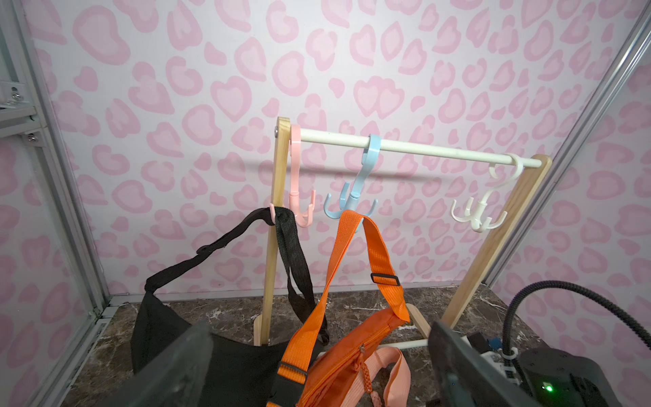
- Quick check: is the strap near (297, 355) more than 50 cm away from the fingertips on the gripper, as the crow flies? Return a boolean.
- False
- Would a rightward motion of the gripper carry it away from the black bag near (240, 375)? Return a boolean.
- True
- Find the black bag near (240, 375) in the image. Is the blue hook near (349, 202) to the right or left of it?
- Right.
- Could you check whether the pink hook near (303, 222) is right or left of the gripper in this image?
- Left.
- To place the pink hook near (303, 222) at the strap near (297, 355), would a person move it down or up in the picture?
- Down.
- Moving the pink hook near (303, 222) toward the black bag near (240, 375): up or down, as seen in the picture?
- Down.
